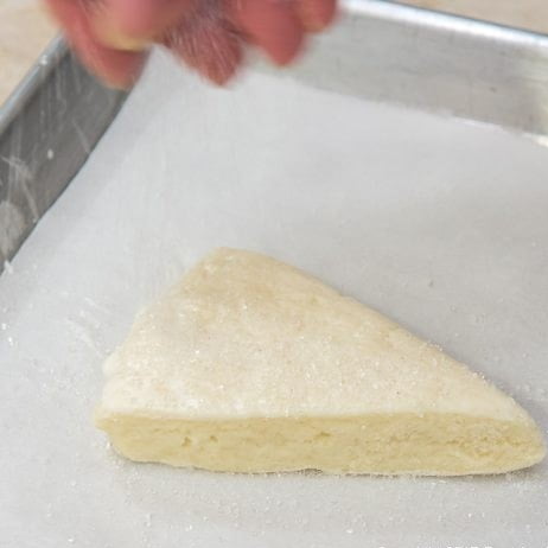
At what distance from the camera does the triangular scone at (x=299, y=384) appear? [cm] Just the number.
41.3
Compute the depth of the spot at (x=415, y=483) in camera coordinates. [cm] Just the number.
41.7
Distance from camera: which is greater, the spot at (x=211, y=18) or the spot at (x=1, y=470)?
spot at (x=1, y=470)
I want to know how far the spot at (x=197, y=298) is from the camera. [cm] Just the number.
43.5
